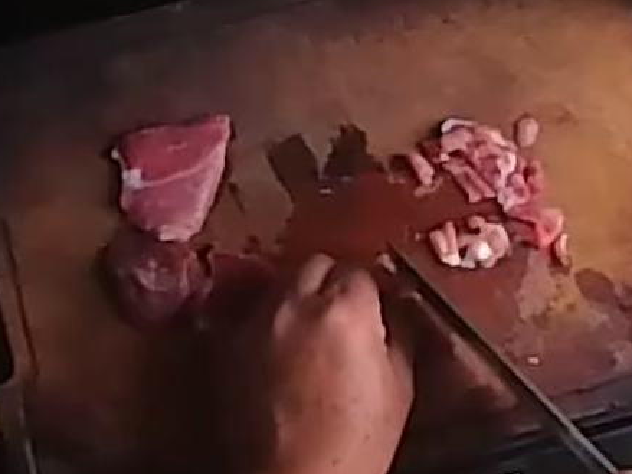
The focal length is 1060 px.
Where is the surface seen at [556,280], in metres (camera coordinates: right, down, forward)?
(0.128, 0.023, 0.559)

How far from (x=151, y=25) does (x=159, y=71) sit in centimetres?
2.5

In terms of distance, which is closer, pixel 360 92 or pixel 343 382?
pixel 343 382

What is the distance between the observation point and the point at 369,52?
0.568 metres

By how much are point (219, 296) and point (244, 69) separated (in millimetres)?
121

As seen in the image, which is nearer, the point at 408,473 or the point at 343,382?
the point at 343,382

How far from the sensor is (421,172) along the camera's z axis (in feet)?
1.852

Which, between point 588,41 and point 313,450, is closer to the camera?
point 313,450

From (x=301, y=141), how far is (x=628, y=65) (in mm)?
182

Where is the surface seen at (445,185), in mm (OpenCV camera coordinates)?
(69, -28, 564)

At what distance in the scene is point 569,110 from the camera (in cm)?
56.8

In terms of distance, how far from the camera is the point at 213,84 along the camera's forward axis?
56.8 cm

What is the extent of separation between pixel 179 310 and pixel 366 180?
121mm

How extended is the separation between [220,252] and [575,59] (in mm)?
218

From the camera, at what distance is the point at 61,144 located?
22.33 inches

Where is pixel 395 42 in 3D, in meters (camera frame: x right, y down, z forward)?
(0.043, -0.105, 0.569)

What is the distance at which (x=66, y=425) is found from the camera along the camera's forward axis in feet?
1.813

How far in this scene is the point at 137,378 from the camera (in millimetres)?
550

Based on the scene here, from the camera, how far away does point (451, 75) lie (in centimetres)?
56.9

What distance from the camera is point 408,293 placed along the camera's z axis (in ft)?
1.807

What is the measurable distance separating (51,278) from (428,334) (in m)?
0.202
